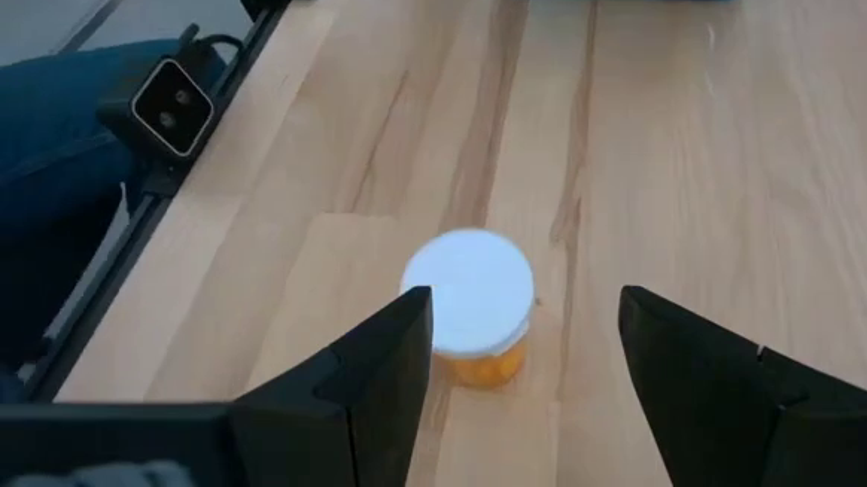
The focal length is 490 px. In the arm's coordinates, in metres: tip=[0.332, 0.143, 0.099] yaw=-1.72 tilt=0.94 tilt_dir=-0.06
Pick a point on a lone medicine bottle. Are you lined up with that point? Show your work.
Lone medicine bottle: at (472, 306)
Where the gripper would land if lowered vertically: (538, 409)
Offset right in the image ~ -0.018 m
Offset up in the image ~ 0.019 m
Image right, in the arm's axes = (cos(yaw), sin(yaw)) = (cos(-1.72), sin(-1.72)) = (-0.149, -0.989)
Image up, in the arm's axes = (-sin(yaw), cos(yaw)) = (0.989, -0.149)
Move = offset right * image right + offset up * image up = -0.018 * (-0.149, -0.989) + 0.019 * (0.989, -0.149) = (0.021, 0.015) m
Goal = tip + move = (0.332, 0.143) + (0.021, 0.015) = (0.353, 0.158) m
Length of the move = sqrt(0.021**2 + 0.015**2) = 0.026 m
Lined up (within 0.02 m)? 0.026 >= 0.02, so no
